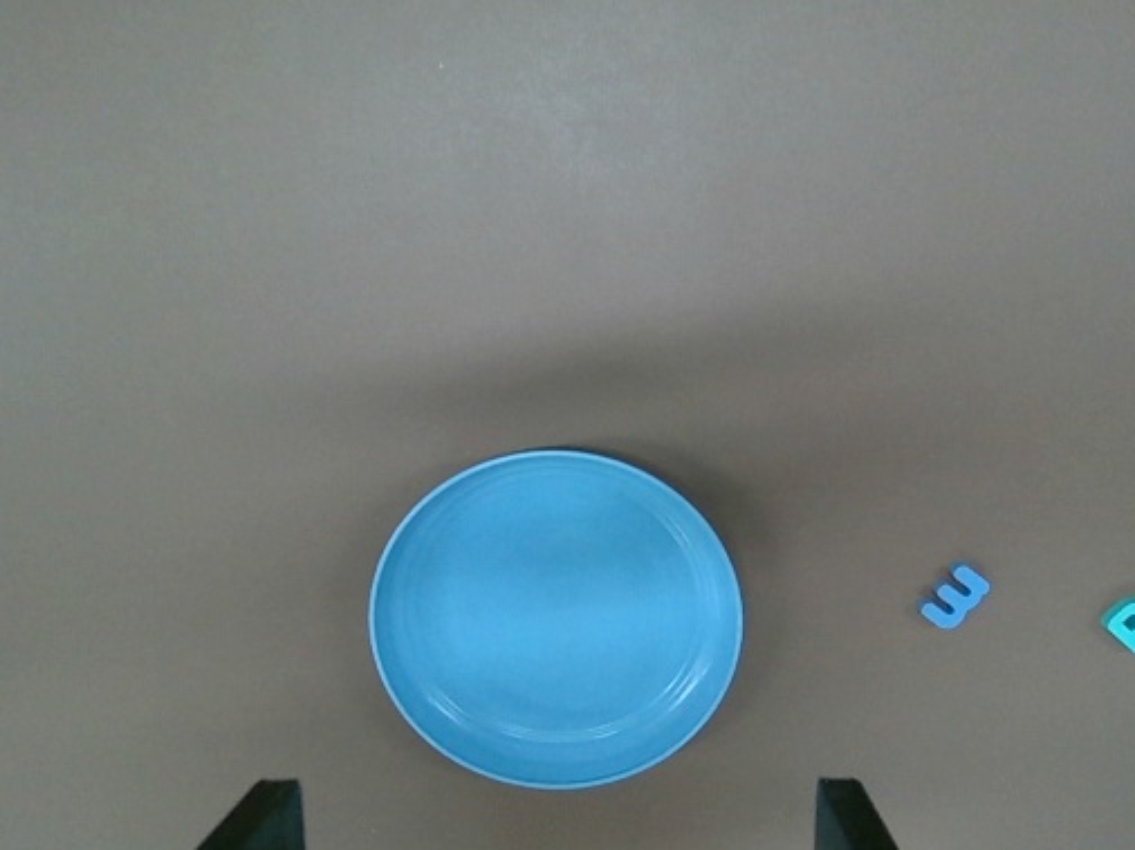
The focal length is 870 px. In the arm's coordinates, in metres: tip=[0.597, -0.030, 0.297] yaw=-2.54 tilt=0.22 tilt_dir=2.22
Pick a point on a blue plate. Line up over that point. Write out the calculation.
Blue plate: at (557, 617)
Spot straight below the gripper: (590, 411)
Gap right in the image: about -0.021 m
Gap up in the image: about -0.114 m
Image right, in the arm's axes = (cos(yaw), sin(yaw)) = (cos(-2.54), sin(-2.54)) = (-0.824, -0.566)
Image up, in the arm's axes = (-sin(yaw), cos(yaw)) = (0.566, -0.824)
Move = gap right * image right + gap up * image up = -0.021 * (-0.824, -0.566) + (-0.114) * (0.566, -0.824) = (-0.047, 0.106) m
Goal = tip + move = (0.597, -0.030) + (-0.047, 0.106) = (0.550, 0.076) m
Length of the move = sqrt((-0.047)^2 + 0.106^2) = 0.116 m
Lined up before the move (within 0.02 m)? 0.116 >= 0.02, so no
